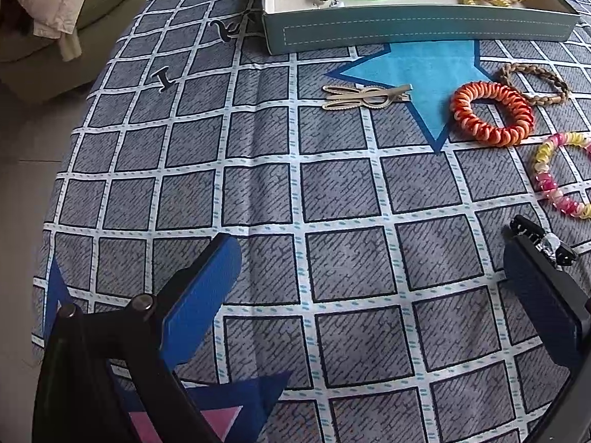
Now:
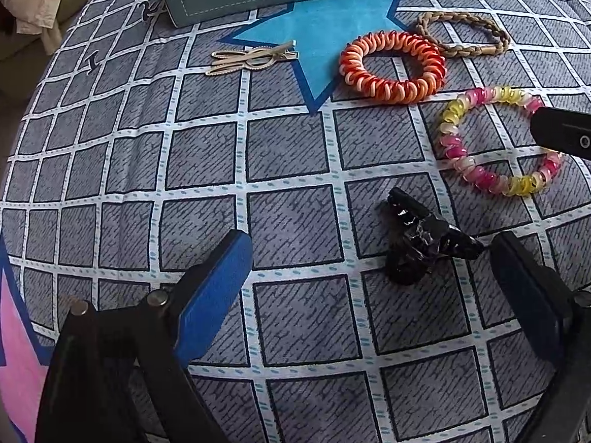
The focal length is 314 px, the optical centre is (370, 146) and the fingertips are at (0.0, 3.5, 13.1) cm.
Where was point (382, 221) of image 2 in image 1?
[505, 241]
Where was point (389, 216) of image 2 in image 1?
[508, 238]
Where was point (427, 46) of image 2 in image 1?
[517, 97]
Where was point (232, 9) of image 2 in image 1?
[331, 44]
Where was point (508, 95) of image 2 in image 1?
[575, 139]
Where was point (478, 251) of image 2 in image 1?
[572, 260]
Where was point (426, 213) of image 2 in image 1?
[544, 233]
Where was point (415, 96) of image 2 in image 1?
[515, 141]
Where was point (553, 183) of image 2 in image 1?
out of view
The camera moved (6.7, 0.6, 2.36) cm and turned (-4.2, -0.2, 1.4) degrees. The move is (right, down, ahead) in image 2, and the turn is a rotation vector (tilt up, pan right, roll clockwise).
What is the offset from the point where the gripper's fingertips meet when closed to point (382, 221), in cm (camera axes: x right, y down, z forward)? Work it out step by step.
Same point in image 1: (505, 241)
Lens distortion: too large to triangulate
Depth by eye ≈ 12.5 cm
Right of the camera = (x − centre x) × depth / focal length = (382 − 370) × 12.5 / 314 = 0.5 cm
Down from the camera = (y − centre y) × depth / focal length = (221 − 146) × 12.5 / 314 = 3.0 cm
From the fingertips = (right, down, depth) − fingertips = (0.5, 3.0, 12.5) − (0.0, 3.5, 13.1) = (0.5, -0.5, -0.6) cm
Would the fingertips close on that exact spot? yes
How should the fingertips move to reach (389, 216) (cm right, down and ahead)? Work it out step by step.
Same point in image 1: (508, 238)
Lens distortion: too large to triangulate
Depth by eye ≈ 12.7 cm
Right of the camera = (x − centre x) × depth / focal length = (389 − 370) × 12.7 / 314 = 0.8 cm
Down from the camera = (y − centre y) × depth / focal length = (216 − 146) × 12.7 / 314 = 2.8 cm
From the fingertips = (right, down, depth) − fingertips = (0.8, 2.8, 12.7) − (0.0, 3.5, 13.1) = (0.8, -0.7, -0.4) cm
Would the fingertips close on that exact spot? yes
